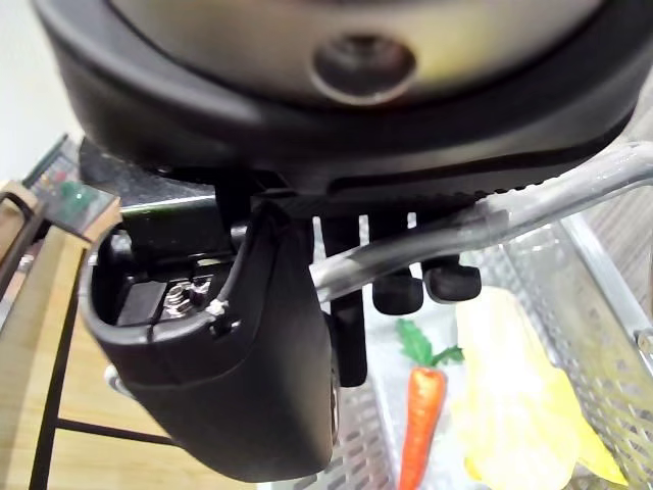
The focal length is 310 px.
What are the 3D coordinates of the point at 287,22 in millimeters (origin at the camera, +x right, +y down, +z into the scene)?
(-6, -29, 39)

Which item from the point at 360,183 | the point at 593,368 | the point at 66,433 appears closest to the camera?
the point at 360,183

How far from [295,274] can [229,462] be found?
45 millimetres

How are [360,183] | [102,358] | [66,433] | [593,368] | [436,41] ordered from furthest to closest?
1. [102,358]
2. [66,433]
3. [593,368]
4. [360,183]
5. [436,41]

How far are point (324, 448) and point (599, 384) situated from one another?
24.9cm

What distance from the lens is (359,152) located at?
53mm

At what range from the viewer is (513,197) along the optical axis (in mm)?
102

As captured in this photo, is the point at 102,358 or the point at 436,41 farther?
the point at 102,358

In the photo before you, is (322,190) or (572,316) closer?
(322,190)

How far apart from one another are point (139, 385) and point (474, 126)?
0.227 feet

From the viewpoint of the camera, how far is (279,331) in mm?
60

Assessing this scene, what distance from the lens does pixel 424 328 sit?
14.00 inches

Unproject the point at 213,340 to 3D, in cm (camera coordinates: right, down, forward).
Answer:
(-1.9, 1.4, 4.8)

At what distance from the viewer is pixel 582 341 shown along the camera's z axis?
23.9 cm

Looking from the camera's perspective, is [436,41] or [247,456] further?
[247,456]

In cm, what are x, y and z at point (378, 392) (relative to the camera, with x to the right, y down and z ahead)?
(4.9, 15.7, 34.2)

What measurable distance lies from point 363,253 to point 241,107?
69 mm

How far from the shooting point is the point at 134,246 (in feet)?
0.190

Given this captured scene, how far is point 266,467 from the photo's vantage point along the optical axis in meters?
0.075

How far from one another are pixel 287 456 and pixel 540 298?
11.56 inches

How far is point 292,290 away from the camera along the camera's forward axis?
0.218 feet

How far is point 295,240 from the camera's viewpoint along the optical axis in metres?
0.071

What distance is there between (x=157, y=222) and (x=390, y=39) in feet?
0.157
